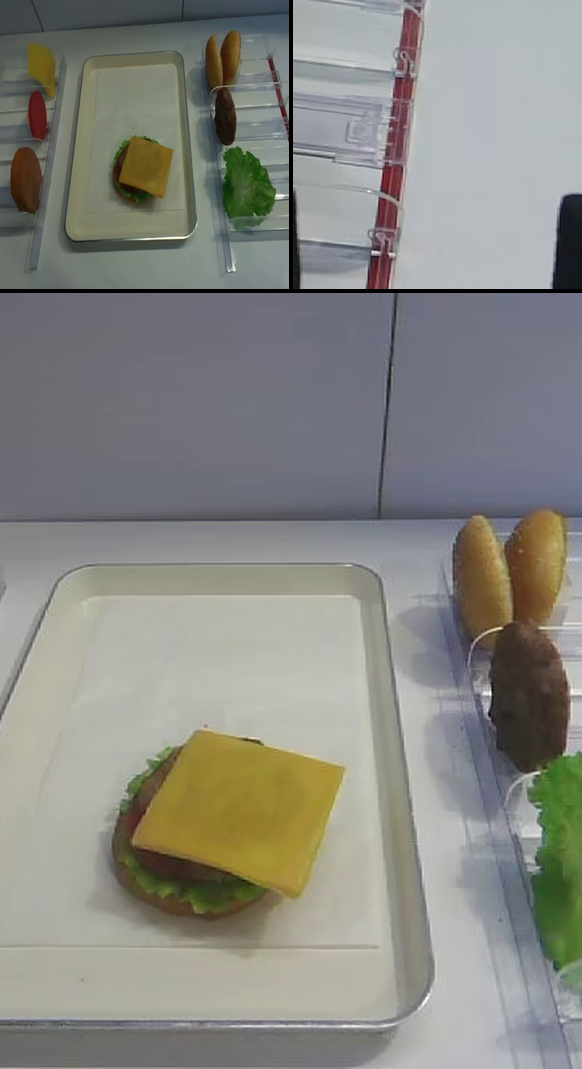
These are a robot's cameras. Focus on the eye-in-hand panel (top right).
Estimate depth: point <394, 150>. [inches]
14.3 inches

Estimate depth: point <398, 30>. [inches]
16.5 inches

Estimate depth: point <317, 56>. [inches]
15.7 inches

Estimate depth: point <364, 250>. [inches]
13.3 inches

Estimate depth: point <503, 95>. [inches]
15.9 inches

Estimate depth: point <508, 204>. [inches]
14.3 inches

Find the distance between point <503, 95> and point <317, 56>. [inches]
4.7 inches

